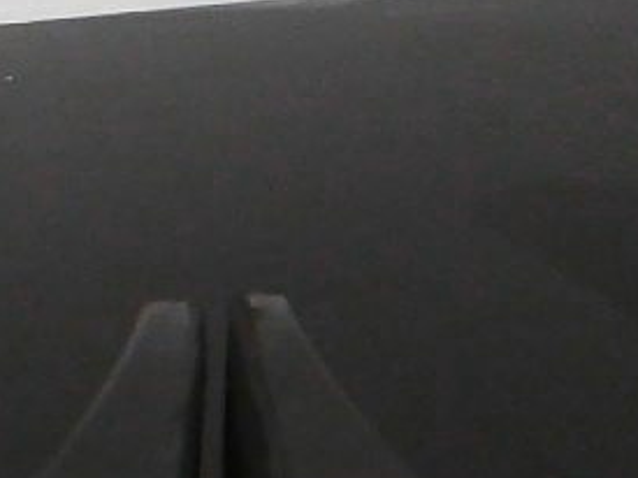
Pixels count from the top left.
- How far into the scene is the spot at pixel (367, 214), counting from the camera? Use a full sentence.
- The spot at pixel (367, 214) lies at roughly 56.2 cm from the camera.
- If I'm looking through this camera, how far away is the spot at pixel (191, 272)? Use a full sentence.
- Along the camera's viewing axis, the spot at pixel (191, 272) is 51.6 cm out.
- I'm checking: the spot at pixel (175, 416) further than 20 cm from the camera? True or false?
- False.
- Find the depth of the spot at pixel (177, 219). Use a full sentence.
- The spot at pixel (177, 219) is at a depth of 56.3 cm.
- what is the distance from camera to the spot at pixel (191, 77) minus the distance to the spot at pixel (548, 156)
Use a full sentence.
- Along the optical axis, the spot at pixel (191, 77) is offset behind the spot at pixel (548, 156) by 11.7 cm.
